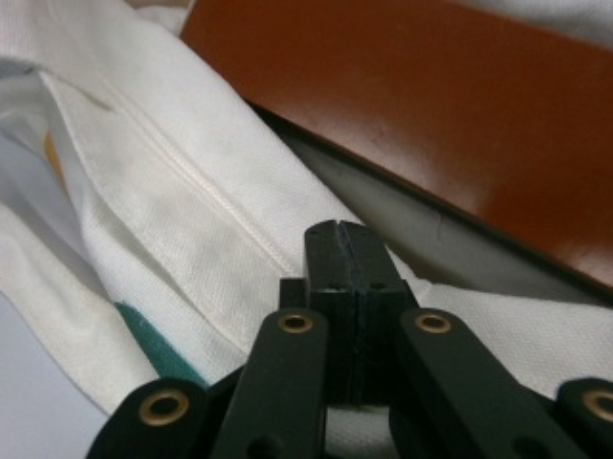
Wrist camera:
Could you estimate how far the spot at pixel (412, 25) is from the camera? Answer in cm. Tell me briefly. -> The spot at pixel (412, 25) appears at a camera distance of 13.1 cm.
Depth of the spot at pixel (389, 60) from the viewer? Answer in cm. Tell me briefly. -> The spot at pixel (389, 60) lies at roughly 13.3 cm from the camera.
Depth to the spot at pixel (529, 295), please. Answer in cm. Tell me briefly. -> The spot at pixel (529, 295) lies at roughly 12.1 cm from the camera.
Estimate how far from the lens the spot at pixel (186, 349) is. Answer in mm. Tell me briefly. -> The estimated depth of the spot at pixel (186, 349) from the camera is 99 mm.
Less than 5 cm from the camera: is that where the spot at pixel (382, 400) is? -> No.
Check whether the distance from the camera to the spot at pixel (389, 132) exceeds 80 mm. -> Yes.
